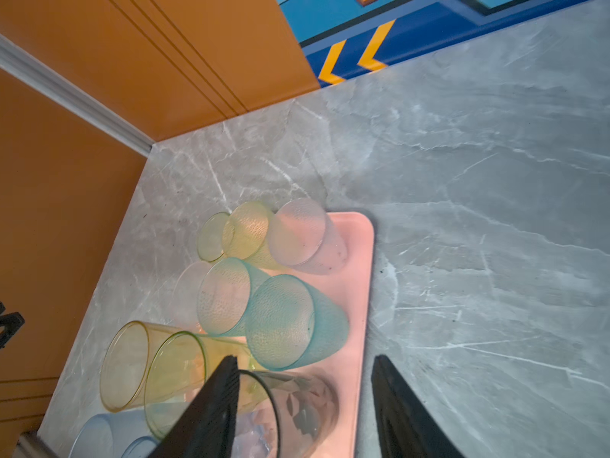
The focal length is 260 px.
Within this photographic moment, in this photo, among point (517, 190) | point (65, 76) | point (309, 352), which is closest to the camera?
point (309, 352)

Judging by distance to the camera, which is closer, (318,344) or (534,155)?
(318,344)

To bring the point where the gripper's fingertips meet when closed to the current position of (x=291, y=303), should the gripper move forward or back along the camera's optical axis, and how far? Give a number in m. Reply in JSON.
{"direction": "forward", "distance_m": 0.144}

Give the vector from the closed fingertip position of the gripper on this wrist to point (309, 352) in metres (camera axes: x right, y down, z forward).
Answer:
(0.001, 0.050, 0.127)

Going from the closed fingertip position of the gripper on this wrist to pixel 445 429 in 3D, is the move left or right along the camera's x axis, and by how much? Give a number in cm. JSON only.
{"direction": "right", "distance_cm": 13.3}

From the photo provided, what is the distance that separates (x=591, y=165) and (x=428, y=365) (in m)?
0.257

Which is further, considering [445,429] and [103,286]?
[103,286]

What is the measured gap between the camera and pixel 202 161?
2.040 feet

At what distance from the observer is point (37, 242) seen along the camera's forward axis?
61.1 cm

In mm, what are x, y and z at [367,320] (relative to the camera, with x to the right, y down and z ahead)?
(77, 104, 315)

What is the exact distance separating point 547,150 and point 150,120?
0.867 metres

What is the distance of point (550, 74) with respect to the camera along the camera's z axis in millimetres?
307

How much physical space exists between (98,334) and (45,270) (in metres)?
0.202

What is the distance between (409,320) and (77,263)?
2.609ft

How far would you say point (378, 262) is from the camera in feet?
1.095

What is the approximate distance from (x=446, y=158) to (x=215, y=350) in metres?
0.348

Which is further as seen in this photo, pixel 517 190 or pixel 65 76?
pixel 65 76

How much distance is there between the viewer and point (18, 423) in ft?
1.940

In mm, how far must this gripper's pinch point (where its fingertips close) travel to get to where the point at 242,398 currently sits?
179

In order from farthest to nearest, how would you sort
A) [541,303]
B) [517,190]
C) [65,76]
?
[65,76] → [517,190] → [541,303]

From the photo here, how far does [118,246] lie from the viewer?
26.65 inches

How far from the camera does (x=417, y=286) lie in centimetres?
30.2

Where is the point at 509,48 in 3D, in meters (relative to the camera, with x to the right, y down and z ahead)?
(0.283, -0.232, 0.344)

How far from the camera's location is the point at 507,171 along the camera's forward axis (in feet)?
0.970

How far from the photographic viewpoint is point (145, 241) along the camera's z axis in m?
0.623

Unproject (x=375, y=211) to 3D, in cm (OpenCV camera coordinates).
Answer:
(9.9, -2.4, 36.0)

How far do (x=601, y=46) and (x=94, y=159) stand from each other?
1.020 meters
